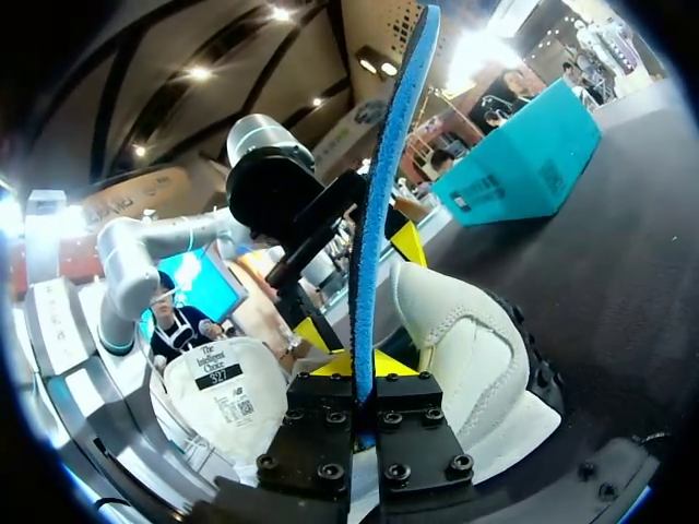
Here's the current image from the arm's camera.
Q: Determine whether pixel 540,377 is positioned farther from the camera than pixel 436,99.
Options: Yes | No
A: No
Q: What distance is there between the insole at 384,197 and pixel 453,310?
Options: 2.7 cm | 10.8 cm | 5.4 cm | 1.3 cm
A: 5.4 cm
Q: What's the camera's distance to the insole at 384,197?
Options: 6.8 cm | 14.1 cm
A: 6.8 cm
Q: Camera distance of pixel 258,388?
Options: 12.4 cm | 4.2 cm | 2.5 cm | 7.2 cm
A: 12.4 cm
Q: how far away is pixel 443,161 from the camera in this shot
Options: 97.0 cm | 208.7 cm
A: 208.7 cm
